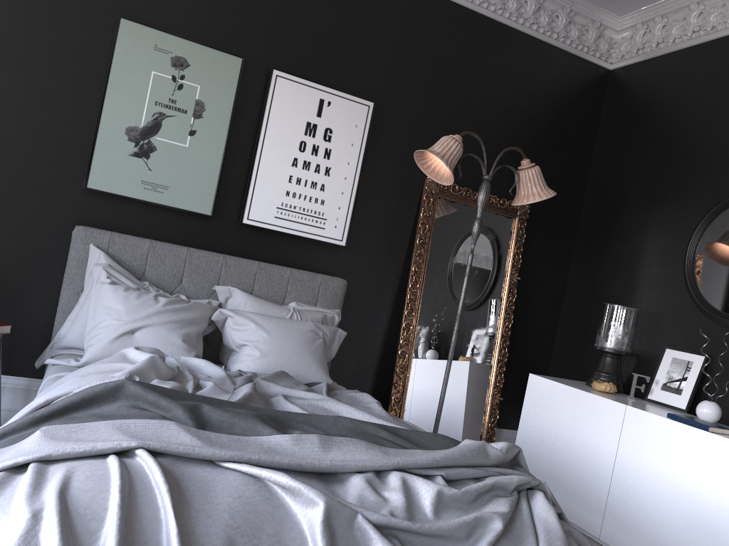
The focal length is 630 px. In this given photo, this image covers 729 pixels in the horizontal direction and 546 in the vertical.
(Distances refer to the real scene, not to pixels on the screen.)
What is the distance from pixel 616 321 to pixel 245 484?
3473 mm

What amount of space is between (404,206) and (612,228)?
1739mm

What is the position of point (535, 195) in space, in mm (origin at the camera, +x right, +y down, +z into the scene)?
(1163, -613, 4304)

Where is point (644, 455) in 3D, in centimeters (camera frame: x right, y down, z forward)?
(163, 99, 368)

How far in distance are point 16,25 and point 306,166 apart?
1.89m

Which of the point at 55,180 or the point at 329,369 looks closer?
the point at 55,180

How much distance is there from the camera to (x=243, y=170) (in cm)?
425

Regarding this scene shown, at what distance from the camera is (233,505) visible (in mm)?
1731

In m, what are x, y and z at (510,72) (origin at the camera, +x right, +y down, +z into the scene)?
(1.16, -1.70, 5.03)

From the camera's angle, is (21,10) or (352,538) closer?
(352,538)

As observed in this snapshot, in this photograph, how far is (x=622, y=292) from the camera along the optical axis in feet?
16.0

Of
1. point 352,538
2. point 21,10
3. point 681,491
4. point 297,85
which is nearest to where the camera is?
point 352,538

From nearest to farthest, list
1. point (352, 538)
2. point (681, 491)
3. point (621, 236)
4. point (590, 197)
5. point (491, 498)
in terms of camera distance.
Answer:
point (352, 538)
point (491, 498)
point (681, 491)
point (621, 236)
point (590, 197)

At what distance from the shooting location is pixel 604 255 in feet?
16.8

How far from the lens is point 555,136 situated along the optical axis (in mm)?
5270

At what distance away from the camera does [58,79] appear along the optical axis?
12.3 ft

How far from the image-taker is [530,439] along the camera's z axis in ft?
15.0

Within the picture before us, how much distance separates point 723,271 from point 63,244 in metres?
4.19

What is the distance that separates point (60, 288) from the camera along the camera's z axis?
3.86 meters

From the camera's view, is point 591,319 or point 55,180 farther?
point 591,319

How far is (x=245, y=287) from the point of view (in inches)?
163

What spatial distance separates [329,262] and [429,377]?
1.17 metres

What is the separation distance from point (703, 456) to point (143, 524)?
296 centimetres
